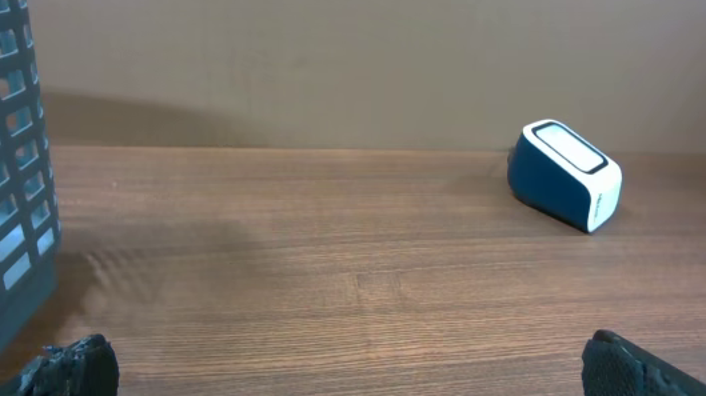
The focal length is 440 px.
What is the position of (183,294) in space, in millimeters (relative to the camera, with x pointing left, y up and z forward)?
(137, -78, 349)

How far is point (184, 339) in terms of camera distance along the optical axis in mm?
308

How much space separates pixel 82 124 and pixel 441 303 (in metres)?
0.514

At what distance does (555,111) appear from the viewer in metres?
0.649

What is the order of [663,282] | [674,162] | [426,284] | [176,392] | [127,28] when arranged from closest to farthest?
[176,392], [426,284], [663,282], [127,28], [674,162]

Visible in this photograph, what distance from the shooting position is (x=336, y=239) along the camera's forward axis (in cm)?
43.3

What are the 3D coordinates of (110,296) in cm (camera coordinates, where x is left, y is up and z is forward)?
(19.1, -7.8, 34.0)

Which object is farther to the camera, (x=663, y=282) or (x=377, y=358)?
(x=663, y=282)

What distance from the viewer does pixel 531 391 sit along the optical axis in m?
0.291

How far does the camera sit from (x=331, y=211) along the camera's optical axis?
0.478 metres

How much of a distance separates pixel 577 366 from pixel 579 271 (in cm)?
12.8

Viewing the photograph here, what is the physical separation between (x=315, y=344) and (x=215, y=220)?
19.3 cm

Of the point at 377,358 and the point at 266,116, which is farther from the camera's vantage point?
the point at 266,116

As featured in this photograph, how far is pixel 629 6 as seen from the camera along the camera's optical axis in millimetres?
578

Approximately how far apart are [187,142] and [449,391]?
0.478 meters

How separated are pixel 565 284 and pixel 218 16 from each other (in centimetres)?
48.5

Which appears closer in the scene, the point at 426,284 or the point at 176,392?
the point at 176,392

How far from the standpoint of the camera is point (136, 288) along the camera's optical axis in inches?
13.77

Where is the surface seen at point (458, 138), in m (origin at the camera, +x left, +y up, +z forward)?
(-0.159, 0.090, 0.652)

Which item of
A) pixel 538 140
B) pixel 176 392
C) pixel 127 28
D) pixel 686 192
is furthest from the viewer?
pixel 686 192

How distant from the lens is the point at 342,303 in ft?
1.158

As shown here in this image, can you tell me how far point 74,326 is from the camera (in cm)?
31.2

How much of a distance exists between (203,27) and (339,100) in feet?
0.631
